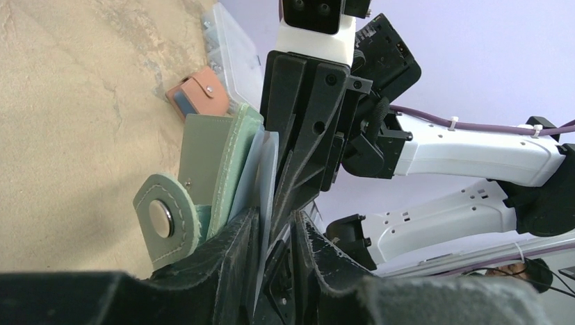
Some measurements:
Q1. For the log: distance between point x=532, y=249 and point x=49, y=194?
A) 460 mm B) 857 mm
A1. B)

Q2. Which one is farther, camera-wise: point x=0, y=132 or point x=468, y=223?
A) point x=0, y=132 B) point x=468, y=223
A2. B)

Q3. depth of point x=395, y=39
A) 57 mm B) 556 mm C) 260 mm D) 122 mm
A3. C)

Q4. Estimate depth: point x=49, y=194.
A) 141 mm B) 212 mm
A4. B)

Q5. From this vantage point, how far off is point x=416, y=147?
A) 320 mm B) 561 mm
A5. A)

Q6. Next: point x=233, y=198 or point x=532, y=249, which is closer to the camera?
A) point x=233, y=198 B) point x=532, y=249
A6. A)

